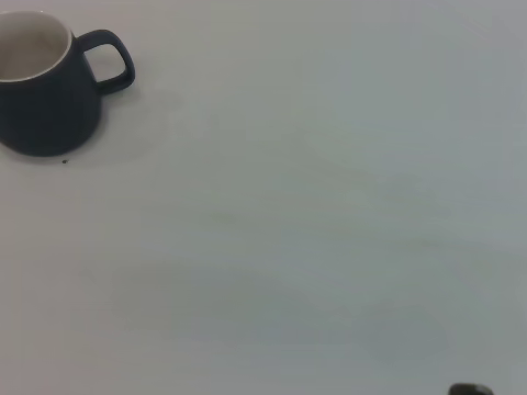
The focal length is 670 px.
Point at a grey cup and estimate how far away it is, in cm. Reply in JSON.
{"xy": [44, 82], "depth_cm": 48.7}
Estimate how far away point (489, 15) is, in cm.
68.5
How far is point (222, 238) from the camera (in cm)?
53.2
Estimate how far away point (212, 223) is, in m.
0.538
